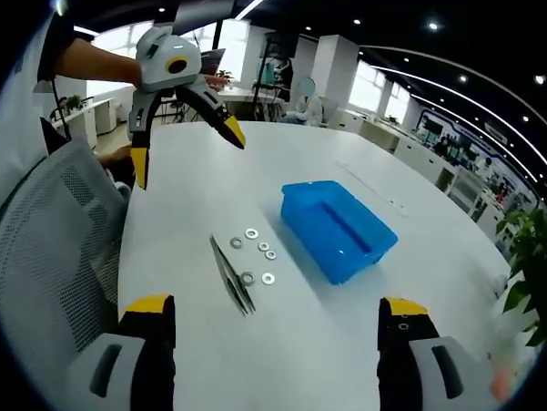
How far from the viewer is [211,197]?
0.33 metres

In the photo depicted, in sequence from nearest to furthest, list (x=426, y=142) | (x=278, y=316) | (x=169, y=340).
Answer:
(x=169, y=340) → (x=278, y=316) → (x=426, y=142)

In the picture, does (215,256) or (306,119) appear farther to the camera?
(306,119)

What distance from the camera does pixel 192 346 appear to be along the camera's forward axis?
0.14 meters

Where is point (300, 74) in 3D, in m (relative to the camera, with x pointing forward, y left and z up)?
(3.903, -0.640, 3.228)

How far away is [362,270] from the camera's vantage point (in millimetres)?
253

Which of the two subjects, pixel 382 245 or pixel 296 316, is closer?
pixel 296 316

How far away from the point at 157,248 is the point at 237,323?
145mm

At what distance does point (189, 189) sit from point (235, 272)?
197mm

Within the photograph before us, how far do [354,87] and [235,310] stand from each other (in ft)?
17.58

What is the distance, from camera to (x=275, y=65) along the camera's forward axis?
176.6 cm

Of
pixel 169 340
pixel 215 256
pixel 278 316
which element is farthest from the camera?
pixel 215 256

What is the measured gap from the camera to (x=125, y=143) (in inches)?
87.15

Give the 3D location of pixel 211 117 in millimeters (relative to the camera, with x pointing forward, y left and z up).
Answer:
(235, 85, 121)

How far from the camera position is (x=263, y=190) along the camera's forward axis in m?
0.38

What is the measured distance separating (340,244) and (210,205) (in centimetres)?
22.2

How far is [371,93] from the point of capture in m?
4.21

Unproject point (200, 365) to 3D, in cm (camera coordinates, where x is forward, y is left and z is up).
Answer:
(12.3, 7.0, -14.8)

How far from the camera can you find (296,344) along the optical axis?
15.9 cm

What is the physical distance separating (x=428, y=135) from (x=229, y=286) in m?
5.25

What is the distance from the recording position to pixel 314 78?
378.7 cm

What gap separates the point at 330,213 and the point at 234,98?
2258 millimetres

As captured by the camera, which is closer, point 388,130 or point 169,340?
point 169,340
